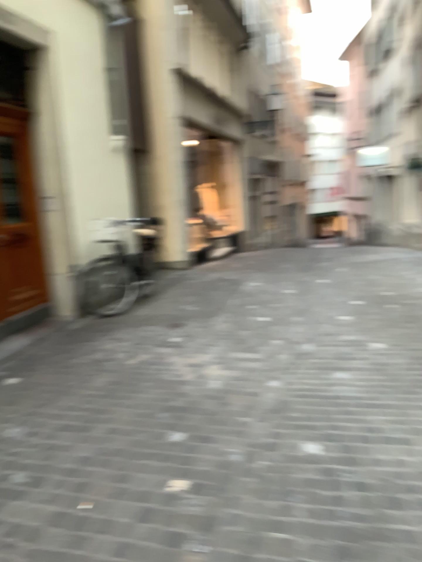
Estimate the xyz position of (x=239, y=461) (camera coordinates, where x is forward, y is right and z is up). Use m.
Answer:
(2.47, 0.14, -0.95)

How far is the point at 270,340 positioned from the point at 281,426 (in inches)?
63.9

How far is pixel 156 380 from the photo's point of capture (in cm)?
356

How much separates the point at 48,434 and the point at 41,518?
746 millimetres

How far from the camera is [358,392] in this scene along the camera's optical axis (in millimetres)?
3158

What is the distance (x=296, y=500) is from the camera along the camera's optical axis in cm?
214

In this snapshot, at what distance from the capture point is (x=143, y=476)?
2365 millimetres

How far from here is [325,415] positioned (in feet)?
9.49

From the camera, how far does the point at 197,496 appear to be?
2209mm

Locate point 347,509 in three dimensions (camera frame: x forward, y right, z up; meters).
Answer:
(2.06, 0.59, -1.00)

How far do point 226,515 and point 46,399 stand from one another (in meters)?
1.71

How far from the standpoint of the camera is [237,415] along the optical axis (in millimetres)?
2967

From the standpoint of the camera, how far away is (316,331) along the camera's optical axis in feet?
15.0

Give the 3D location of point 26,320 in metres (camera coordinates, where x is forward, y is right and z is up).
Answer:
(4.98, -1.95, -0.43)

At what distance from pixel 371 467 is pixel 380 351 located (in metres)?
1.72

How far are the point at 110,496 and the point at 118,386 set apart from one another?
126 cm

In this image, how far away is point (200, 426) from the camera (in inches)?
112
